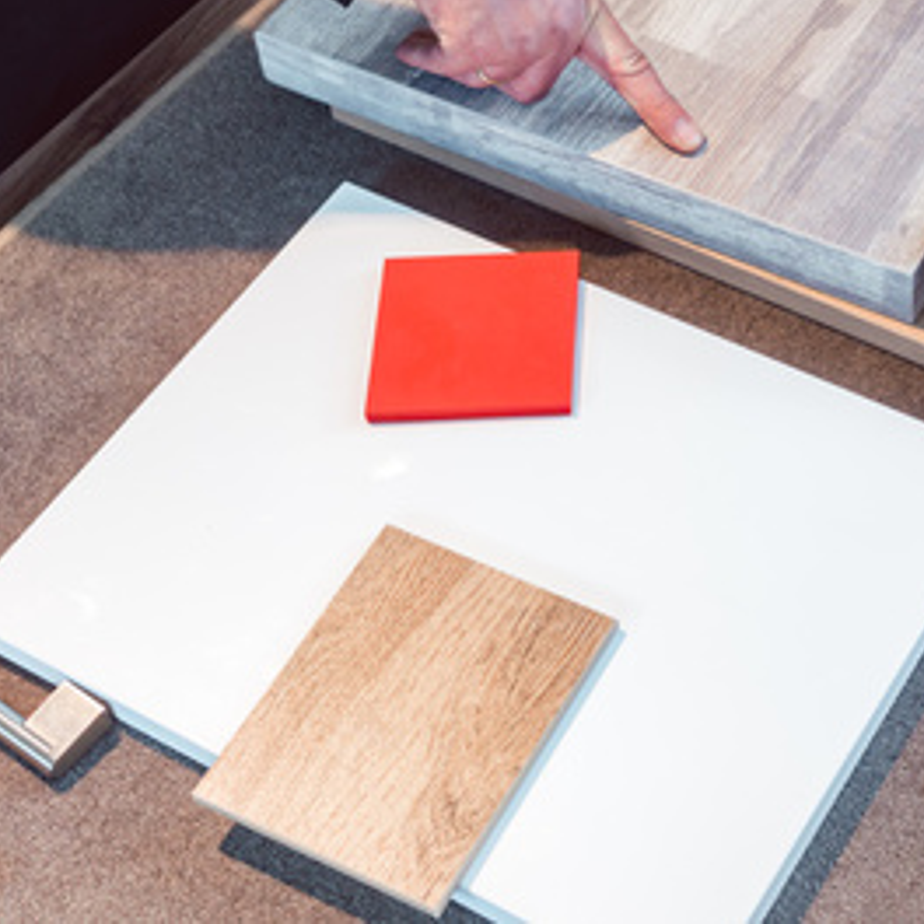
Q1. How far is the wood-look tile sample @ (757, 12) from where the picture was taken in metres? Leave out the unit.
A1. 1.45

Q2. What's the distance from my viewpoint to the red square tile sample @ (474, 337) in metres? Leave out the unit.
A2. 1.36

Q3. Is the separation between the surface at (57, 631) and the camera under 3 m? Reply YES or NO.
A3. YES

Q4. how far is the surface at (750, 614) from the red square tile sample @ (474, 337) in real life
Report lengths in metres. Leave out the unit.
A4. 0.20

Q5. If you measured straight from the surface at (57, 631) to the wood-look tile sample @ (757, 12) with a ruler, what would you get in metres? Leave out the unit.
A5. 0.45

